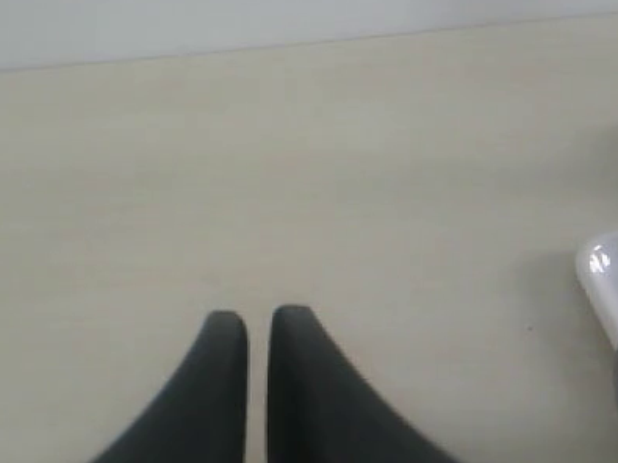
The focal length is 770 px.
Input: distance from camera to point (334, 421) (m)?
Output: The camera is 0.083 meters from point (334, 421).
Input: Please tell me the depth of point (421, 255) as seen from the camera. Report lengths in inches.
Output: Its depth is about 16.9 inches.
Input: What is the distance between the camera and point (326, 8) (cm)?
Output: Around 65.6 centimeters.
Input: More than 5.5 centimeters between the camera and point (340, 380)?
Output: Yes.
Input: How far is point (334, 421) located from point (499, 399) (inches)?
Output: I get 11.0 inches.
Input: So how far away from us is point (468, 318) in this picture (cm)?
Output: I'd estimate 38.8 centimeters.
